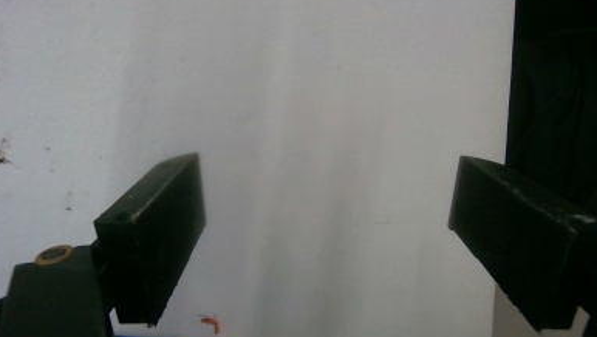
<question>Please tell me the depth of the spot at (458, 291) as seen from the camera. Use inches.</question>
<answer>6.9</answer>
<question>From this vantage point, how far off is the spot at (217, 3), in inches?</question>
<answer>6.6</answer>
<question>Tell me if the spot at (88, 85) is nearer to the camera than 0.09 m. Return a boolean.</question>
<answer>false</answer>
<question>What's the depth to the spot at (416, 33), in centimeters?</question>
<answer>17.1</answer>
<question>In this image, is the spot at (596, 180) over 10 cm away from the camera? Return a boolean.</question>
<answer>true</answer>
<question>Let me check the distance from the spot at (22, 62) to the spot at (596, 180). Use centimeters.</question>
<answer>41.0</answer>
